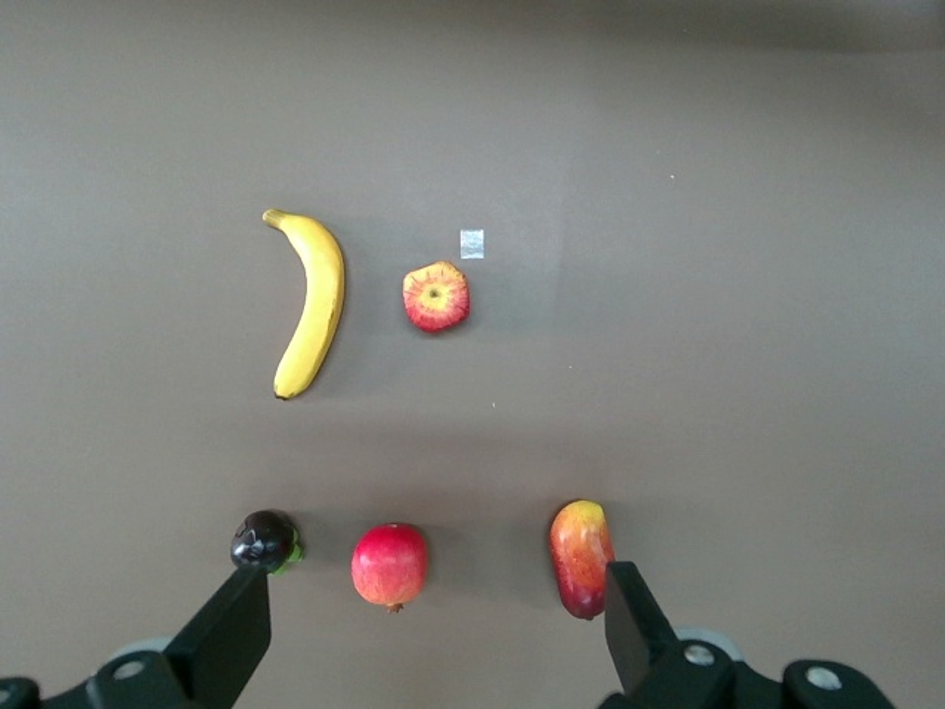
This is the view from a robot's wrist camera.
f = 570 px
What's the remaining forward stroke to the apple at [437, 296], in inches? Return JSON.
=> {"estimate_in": 15.0}
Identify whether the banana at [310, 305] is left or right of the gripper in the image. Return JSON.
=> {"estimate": "left"}
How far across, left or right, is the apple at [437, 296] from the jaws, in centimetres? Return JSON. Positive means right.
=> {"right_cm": -2.7}
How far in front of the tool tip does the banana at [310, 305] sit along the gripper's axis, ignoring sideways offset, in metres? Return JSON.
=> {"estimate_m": 0.402}
